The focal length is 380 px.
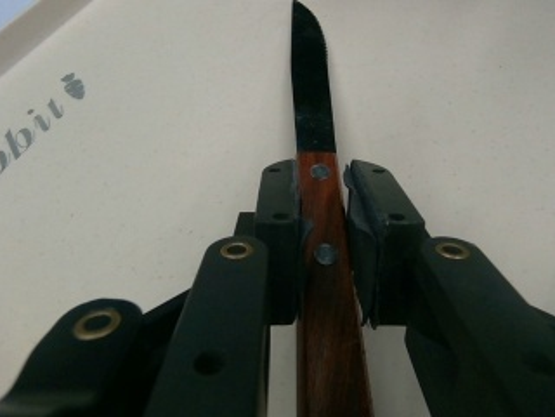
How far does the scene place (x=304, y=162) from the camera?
10.9 centimetres

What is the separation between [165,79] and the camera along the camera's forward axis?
168 millimetres

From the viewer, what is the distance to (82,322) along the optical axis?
0.062 m

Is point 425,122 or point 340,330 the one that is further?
point 425,122

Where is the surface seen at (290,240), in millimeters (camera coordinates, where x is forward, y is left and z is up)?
(80, -3, -7)

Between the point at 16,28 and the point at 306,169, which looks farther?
the point at 16,28

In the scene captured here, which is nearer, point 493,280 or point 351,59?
point 493,280

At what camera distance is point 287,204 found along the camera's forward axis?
3.39 inches

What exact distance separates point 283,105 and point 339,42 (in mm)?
43

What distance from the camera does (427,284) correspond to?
0.225ft

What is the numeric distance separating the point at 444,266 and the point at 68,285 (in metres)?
0.115

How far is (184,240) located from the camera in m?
0.128

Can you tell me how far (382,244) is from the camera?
0.250 feet

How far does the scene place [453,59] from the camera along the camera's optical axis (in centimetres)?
15.0

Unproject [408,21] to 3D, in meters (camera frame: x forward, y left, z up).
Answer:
(0.165, -0.059, 0.084)

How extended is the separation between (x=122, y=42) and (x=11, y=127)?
6.3cm

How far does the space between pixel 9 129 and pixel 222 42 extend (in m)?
0.099

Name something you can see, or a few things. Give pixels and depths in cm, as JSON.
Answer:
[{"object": "riveted wooden handle", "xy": [325, 287], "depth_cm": 8.7}, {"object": "blade", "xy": [313, 82], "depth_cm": 14.3}]
